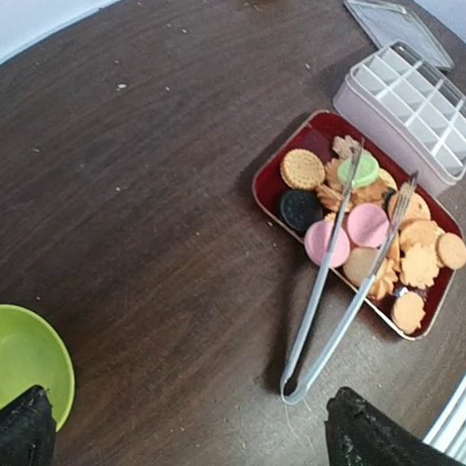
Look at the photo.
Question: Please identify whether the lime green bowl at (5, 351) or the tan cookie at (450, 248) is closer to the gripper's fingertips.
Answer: lime green bowl

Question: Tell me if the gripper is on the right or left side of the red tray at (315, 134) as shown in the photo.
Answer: left

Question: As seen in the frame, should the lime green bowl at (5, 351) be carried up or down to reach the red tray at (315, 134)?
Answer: up

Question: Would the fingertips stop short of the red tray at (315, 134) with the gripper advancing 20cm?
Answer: Yes.

